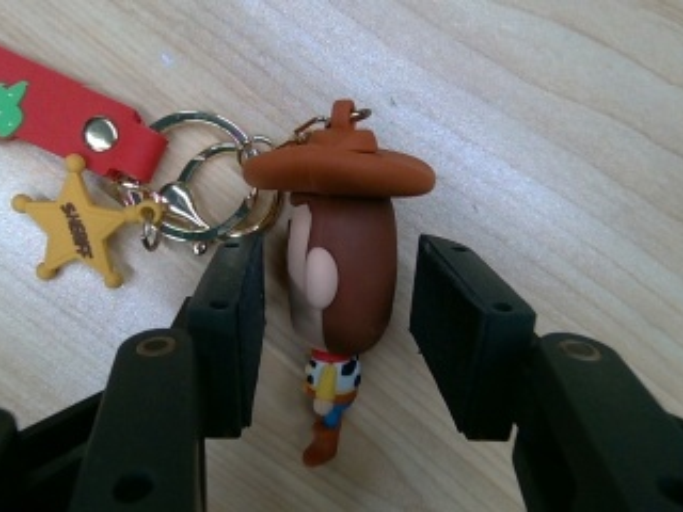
Prompt: At what distance from the camera does the surface at column 67, row 80 appear (m)?
Response: The surface at column 67, row 80 lies at roughly 0.097 metres from the camera.

Prompt: At what distance from the camera does the surface at column 120, row 158 appear (m)?
Response: The surface at column 120, row 158 lies at roughly 0.099 metres from the camera.

Prompt: At what distance from the camera does the surface at column 487, row 472 appear (m)?
Response: The surface at column 487, row 472 lies at roughly 0.125 metres from the camera.

Prompt: At what distance from the camera does the surface at column 163, row 244 appear (m)?
Response: The surface at column 163, row 244 lies at roughly 0.108 metres from the camera.

Prompt: At what distance from the camera does the surface at column 173, row 30 appear (m)?
Response: The surface at column 173, row 30 lies at roughly 0.105 metres from the camera.

Prompt: At what distance from the camera does the surface at column 521, row 276 appear (m)?
Response: The surface at column 521, row 276 lies at roughly 0.124 metres from the camera.

Prompt: The surface at column 173, row 30 is how far from the surface at column 120, row 158 (m)?
Response: The straight-line distance between the surface at column 120, row 158 and the surface at column 173, row 30 is 0.033 metres.

